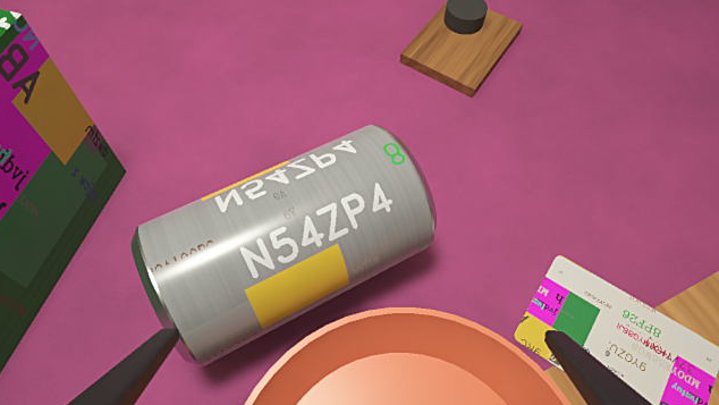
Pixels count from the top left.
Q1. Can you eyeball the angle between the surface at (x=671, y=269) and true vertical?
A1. about 90°

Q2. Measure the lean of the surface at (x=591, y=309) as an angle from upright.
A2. about 90°

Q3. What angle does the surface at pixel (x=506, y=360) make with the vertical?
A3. about 23°

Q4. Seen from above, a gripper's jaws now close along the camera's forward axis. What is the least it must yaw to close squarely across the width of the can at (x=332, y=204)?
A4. about 30°

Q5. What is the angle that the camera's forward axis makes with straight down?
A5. about 30°

